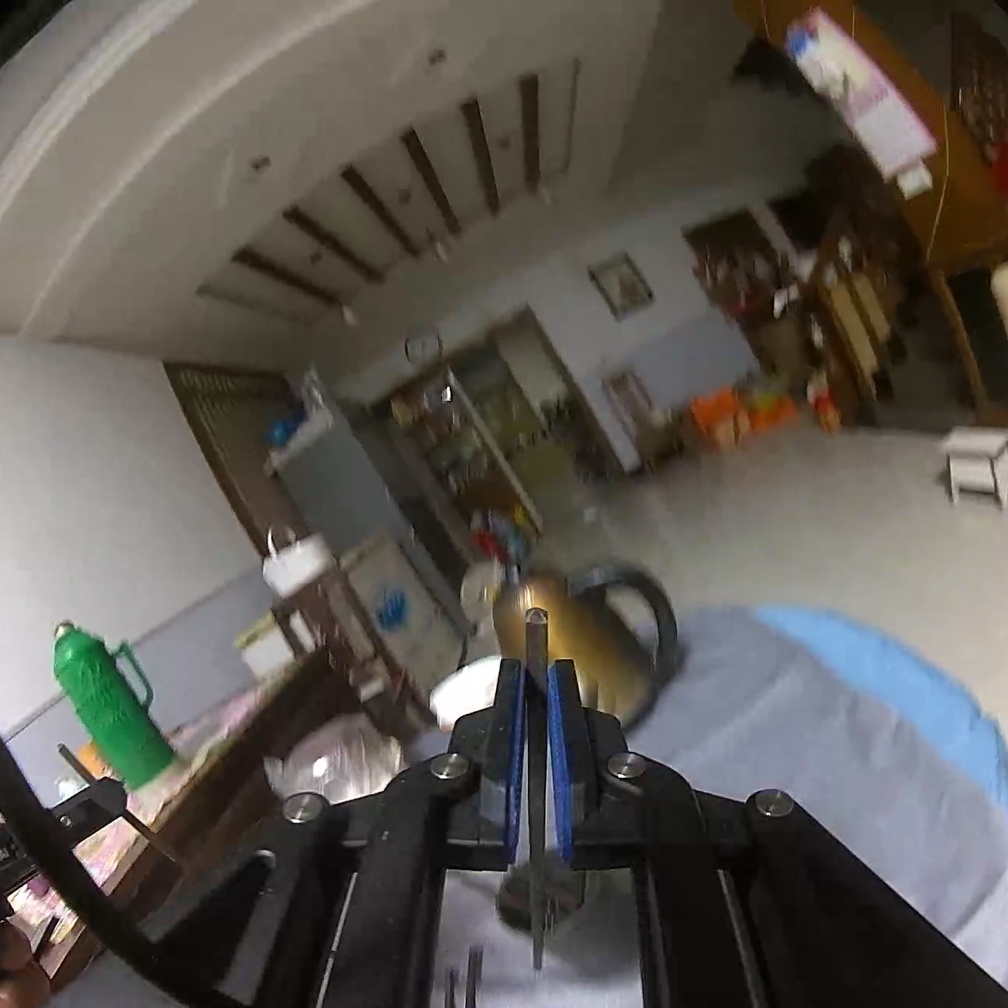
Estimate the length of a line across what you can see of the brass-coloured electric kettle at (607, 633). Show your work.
Real size ≈ 22.9 cm
Opposite edges: (506, 574), (674, 672)
Size in pixels = sqrt((674 - 506)^2 + (672 - 574)^2) = 194 px
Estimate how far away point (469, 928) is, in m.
0.350
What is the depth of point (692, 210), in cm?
389.2
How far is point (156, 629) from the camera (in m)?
1.495
